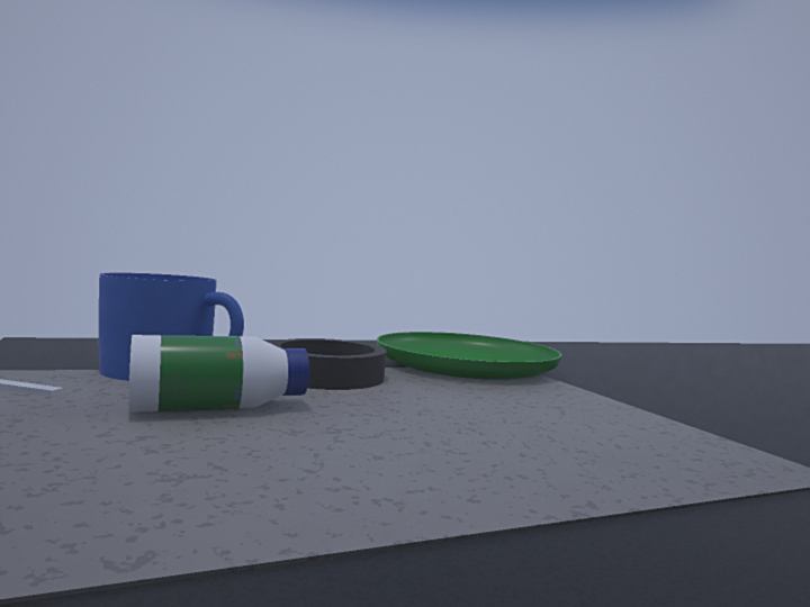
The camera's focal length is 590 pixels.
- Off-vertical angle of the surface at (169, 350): 48 degrees
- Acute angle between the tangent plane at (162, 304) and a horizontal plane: 90 degrees
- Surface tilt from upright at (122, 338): 2 degrees
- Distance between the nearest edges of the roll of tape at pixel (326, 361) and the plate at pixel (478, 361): 23 millimeters
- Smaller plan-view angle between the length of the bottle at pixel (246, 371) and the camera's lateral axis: 23 degrees
